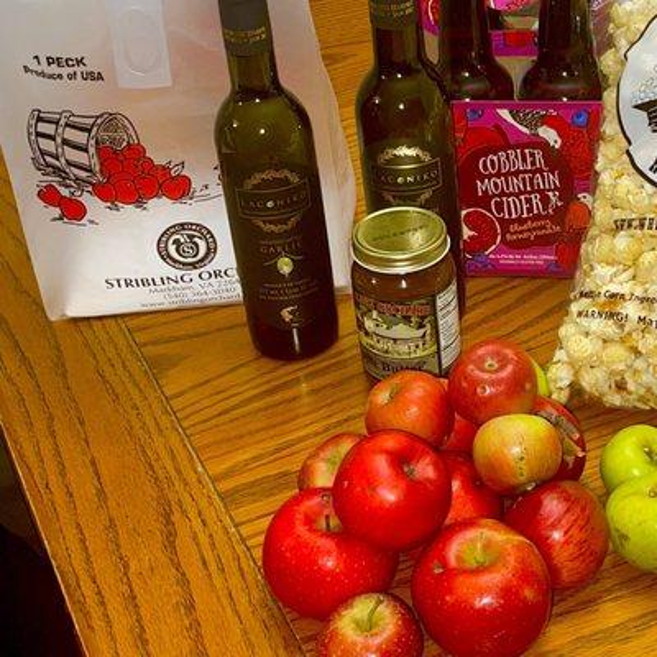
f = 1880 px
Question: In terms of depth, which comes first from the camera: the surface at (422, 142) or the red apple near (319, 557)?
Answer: The closer one is the red apple near (319, 557).

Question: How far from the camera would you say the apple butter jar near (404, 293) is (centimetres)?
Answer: Around 137.4 centimetres.

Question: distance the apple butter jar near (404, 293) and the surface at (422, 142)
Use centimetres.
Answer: Best guess: 13.2 centimetres.

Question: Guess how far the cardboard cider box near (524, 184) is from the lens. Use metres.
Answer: It's roughly 1.527 metres from the lens.

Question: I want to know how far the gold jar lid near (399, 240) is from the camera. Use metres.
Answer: That's 1.378 metres.

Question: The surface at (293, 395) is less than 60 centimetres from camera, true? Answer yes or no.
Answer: no

